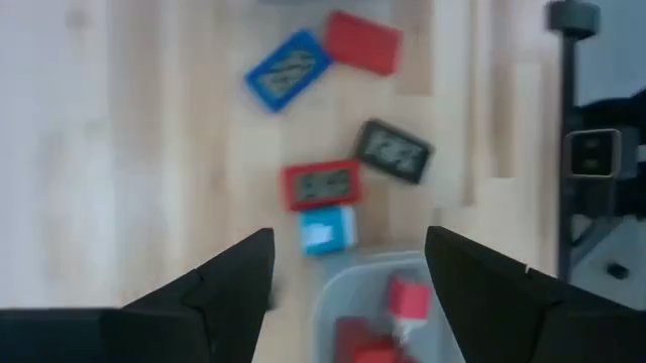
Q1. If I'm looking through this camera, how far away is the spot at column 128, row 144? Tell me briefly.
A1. The camera sees the spot at column 128, row 144 at a depth of 24.0 centimeters.

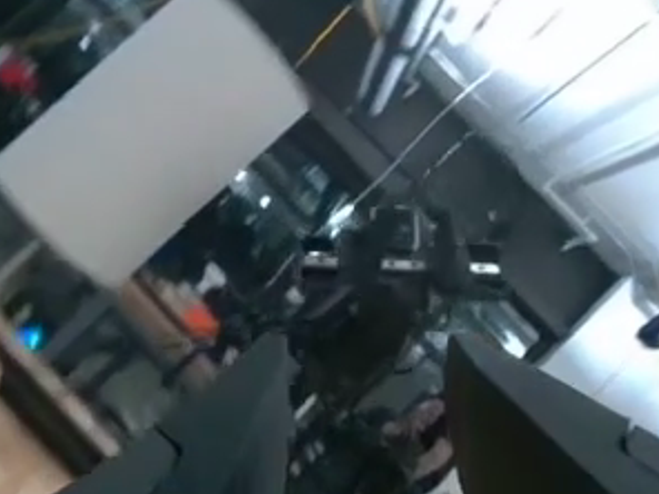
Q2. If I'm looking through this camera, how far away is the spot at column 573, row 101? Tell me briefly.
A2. The camera sees the spot at column 573, row 101 at a depth of 406.6 centimeters.

